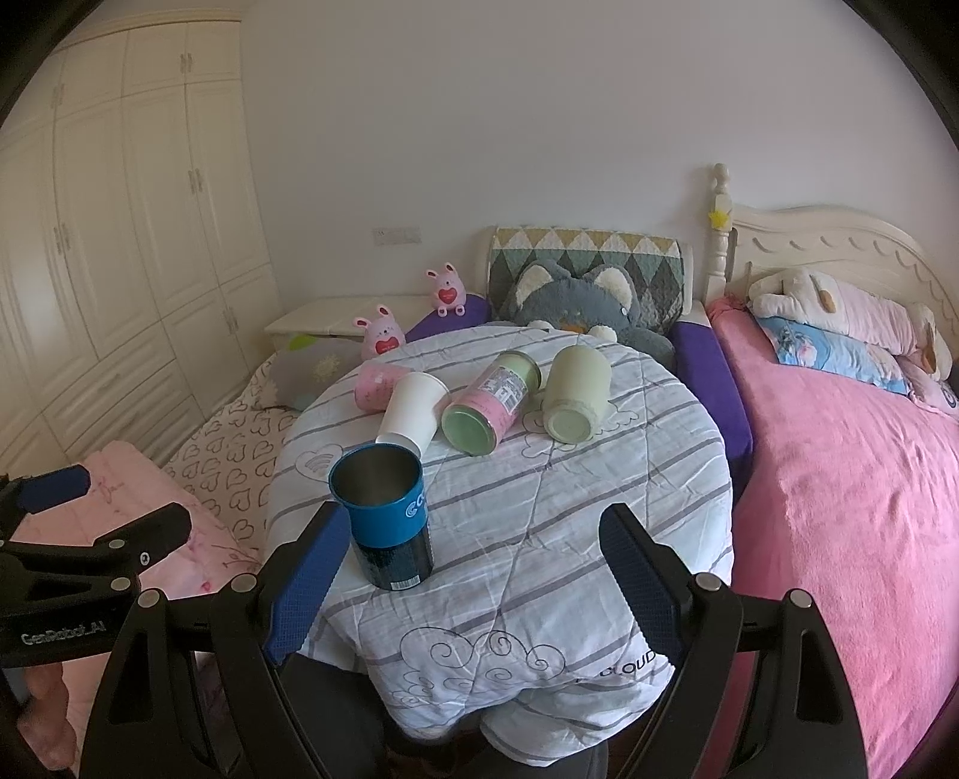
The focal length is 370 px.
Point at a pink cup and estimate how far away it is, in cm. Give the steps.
Pixel: (377, 380)
Edges: (375, 411), (387, 364)
Apparent span = sqrt((387 - 375)**2 + (411 - 364)**2) = 49 px
Physical span ~ 6.3 cm
Distance from the camera = focal length * physical span / apparent span = 370 * 6.3 / 49 = 47.6 cm
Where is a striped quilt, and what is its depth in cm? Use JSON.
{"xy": [521, 628], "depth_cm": 24.2}
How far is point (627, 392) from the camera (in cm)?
47.5
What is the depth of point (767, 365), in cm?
75.9
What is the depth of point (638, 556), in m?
0.085
